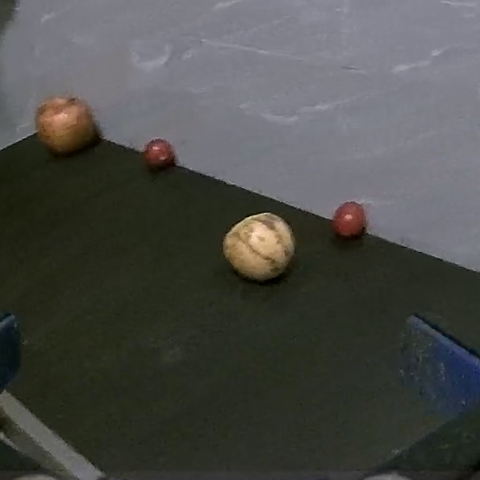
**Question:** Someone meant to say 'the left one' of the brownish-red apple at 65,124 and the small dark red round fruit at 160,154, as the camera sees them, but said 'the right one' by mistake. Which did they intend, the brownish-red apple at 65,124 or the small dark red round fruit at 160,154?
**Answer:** The brownish-red apple

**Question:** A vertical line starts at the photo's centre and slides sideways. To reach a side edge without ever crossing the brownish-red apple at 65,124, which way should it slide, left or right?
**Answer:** Right

